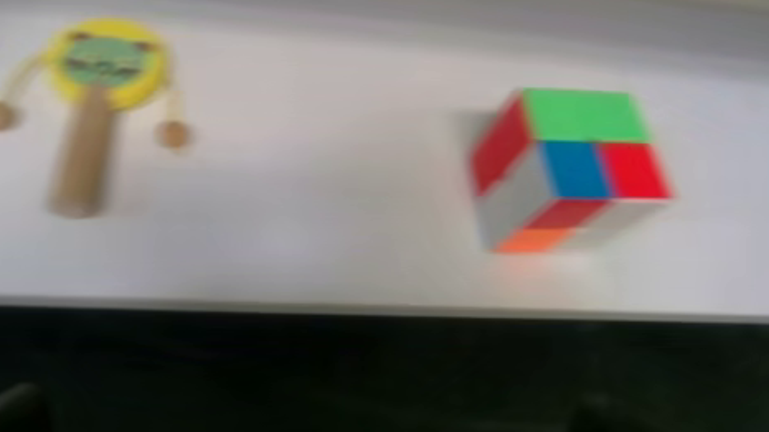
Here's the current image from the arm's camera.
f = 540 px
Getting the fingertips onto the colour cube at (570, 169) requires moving 9 cm right, 0 cm up and 11 cm forward.
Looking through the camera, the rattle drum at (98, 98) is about 22 cm away.
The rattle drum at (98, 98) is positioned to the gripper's left.
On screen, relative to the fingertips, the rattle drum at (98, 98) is higher.
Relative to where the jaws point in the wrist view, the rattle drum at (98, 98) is 2 cm up.
